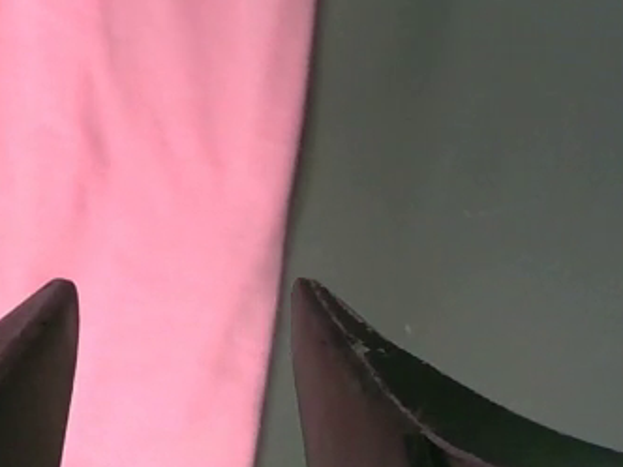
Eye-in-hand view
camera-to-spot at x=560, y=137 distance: 216mm
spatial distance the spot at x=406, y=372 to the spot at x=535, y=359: 152mm
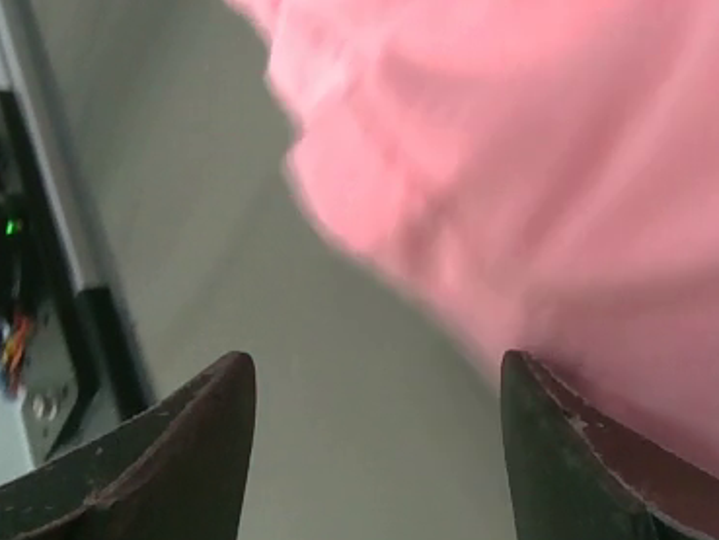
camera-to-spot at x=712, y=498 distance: 79mm
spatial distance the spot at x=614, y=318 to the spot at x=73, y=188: 307mm
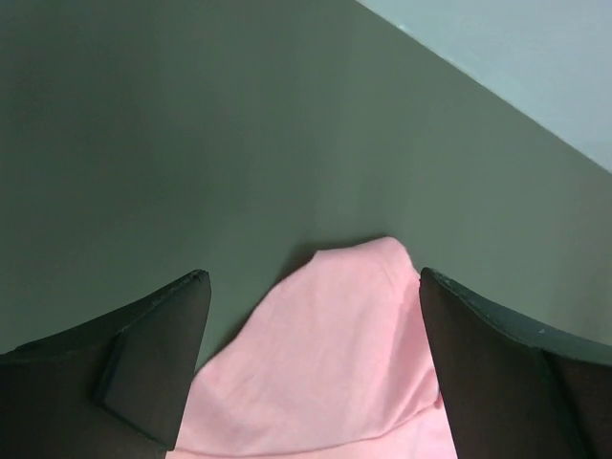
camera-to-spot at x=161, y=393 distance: 102mm
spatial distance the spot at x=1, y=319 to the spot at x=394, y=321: 219mm
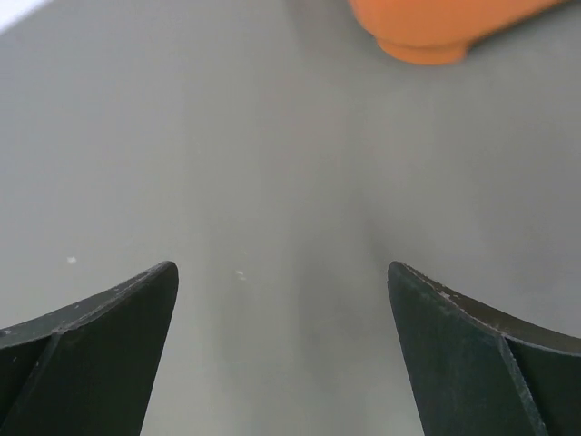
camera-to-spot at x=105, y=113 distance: 365mm
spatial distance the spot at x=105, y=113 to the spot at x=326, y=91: 237mm
